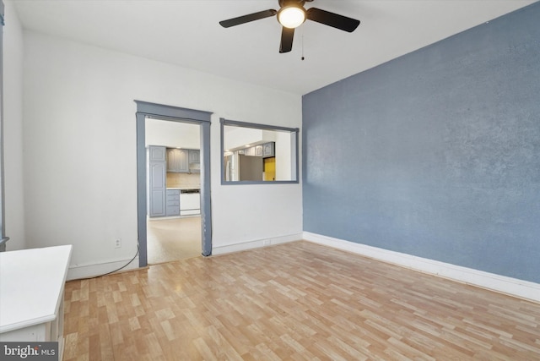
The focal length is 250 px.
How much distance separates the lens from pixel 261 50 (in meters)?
3.32

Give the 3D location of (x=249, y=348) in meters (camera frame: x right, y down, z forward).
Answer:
(-0.15, 1.22, 1.79)

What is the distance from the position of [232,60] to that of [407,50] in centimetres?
244

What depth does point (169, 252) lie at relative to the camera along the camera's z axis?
4.20 metres

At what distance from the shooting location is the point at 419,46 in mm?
3240

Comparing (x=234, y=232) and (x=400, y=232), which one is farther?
(x=234, y=232)

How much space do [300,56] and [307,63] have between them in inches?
10.3

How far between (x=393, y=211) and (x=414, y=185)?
0.48 m

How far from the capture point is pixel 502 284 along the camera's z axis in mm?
2641

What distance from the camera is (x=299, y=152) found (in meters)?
5.11

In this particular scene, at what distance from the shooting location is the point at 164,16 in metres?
2.63

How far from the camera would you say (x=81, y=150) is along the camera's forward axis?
10.2ft

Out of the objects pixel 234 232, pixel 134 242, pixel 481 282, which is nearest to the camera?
pixel 481 282

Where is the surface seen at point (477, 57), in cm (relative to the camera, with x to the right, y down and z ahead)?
(238, -141, 282)

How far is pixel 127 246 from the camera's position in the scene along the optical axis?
11.0 feet

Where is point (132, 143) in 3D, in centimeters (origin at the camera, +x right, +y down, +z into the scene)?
(-191, -51, 341)

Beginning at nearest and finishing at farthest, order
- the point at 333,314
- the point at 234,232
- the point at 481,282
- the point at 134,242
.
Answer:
the point at 333,314 < the point at 481,282 < the point at 134,242 < the point at 234,232

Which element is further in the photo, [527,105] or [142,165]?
[142,165]

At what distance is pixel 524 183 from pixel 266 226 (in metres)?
3.50

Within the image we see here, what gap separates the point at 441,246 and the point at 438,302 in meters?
0.89

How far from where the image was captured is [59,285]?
41.9 inches

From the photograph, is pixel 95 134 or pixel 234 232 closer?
pixel 95 134

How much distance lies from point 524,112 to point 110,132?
15.7 ft
